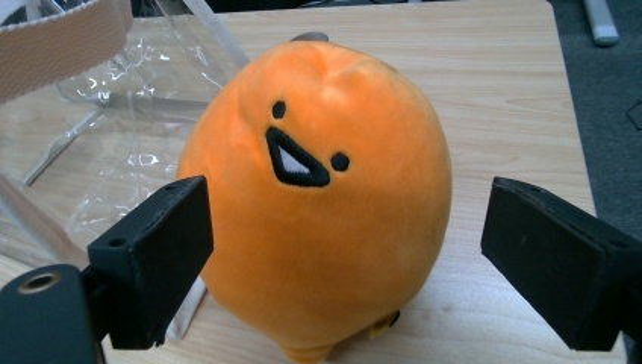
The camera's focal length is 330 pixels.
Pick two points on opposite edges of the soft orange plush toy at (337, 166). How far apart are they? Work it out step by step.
True size ≈ 11.8 cm
Edge pixels: (227, 309), (406, 79)
Apparent size = √((406 − 227)² + (309 − 79)²) = 291 px
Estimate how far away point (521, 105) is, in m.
0.261
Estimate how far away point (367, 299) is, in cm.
12.2
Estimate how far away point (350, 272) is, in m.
0.117
